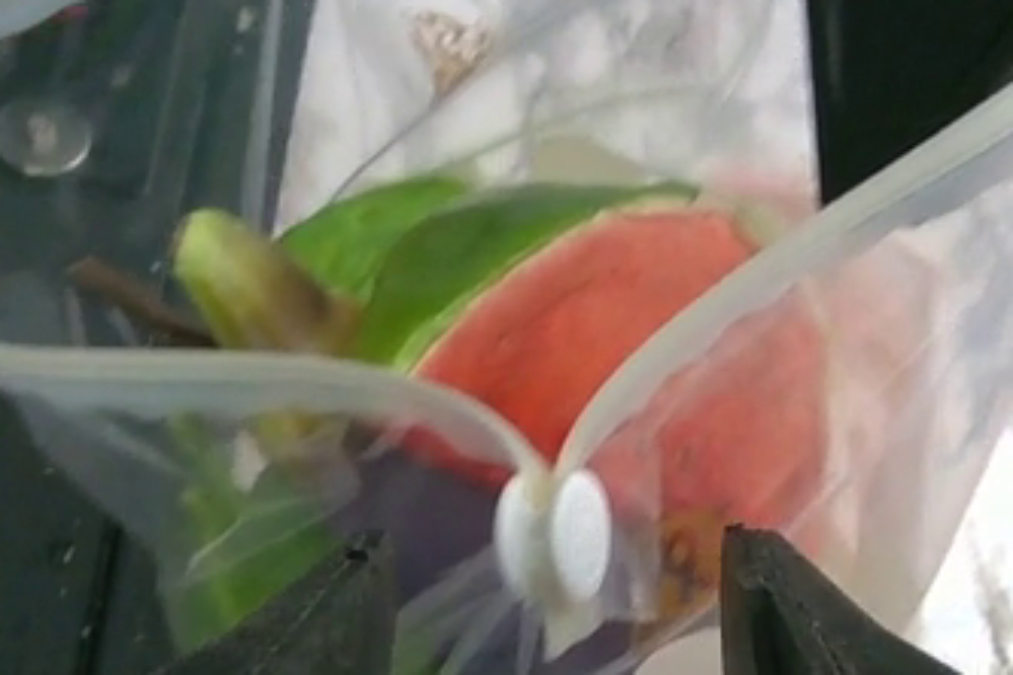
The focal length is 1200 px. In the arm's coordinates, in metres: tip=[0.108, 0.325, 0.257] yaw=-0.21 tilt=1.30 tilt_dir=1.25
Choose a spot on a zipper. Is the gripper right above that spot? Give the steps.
Zipper: at (905, 183)
Spot straight below the gripper: (561, 560)
Gap right in the image: about 0.024 m
Gap up in the image: about 0.033 m
Image right, in the arm's axes = (cos(yaw), sin(yaw)) = (cos(-0.21), sin(-0.21)) = (0.978, -0.208)
Image up, in the arm's axes = (-sin(yaw), cos(yaw)) = (0.208, 0.978)
Move = gap right * image right + gap up * image up = 0.024 * (0.978, -0.208) + 0.033 * (0.208, 0.978) = (0.030, 0.027) m
Target = tip + move = (0.108, 0.325) + (0.030, 0.027) = (0.138, 0.352) m
Length of the move = sqrt(0.030^2 + 0.027^2) = 0.040 m
Lined up (within 0.02 m)? 0.040 >= 0.02, so no
